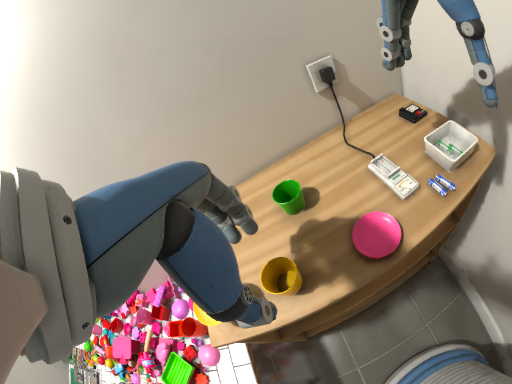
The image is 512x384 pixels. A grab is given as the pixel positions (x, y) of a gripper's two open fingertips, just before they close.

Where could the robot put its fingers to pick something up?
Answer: [[423, 177], [450, 202]]

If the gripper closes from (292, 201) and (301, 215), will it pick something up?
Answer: Yes

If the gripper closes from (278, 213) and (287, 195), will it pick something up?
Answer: No

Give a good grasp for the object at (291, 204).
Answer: [[278, 216], [312, 197]]

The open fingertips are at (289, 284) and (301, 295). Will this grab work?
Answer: Yes

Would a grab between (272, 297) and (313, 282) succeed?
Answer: No

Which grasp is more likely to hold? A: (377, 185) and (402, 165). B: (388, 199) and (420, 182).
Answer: A

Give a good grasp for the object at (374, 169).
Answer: [[381, 185], [403, 168]]

